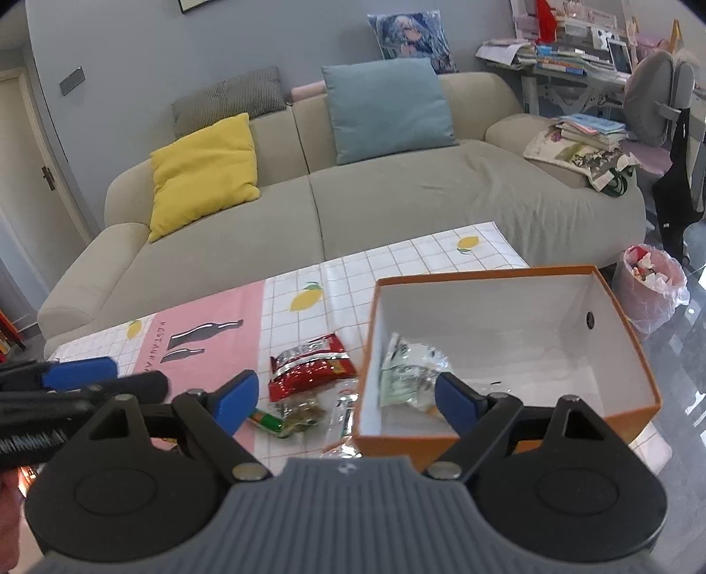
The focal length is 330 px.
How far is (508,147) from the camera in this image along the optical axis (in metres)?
1.008

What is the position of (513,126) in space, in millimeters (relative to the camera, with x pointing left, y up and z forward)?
(-626, 663, 1034)

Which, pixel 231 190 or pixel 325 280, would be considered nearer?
pixel 325 280

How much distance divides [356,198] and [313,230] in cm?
15.5

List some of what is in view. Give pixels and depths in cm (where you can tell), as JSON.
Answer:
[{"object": "green label", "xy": [287, 417], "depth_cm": 37.1}, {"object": "beige sofa", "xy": [397, 194], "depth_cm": 80.9}, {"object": "red foil snack pack", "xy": [311, 367], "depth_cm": 43.8}, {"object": "orange box", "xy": [636, 353]}, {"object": "desk", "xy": [397, 261], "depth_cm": 62.0}]

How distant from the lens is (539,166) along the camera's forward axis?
0.862 metres

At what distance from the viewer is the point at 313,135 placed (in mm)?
1145

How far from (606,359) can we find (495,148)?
0.923 metres

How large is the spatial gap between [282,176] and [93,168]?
3.406ft

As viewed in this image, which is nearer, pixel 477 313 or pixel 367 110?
pixel 477 313

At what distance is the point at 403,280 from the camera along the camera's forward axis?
39.7cm

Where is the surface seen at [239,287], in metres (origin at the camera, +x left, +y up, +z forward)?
(0.234, 0.025, 0.674)

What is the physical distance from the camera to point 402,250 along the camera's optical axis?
641 mm

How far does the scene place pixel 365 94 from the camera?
3.303ft

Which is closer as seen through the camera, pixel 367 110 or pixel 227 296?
pixel 227 296

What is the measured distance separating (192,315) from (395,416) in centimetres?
47.9

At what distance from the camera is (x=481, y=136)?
1162 millimetres

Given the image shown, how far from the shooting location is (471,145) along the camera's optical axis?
3.285 feet
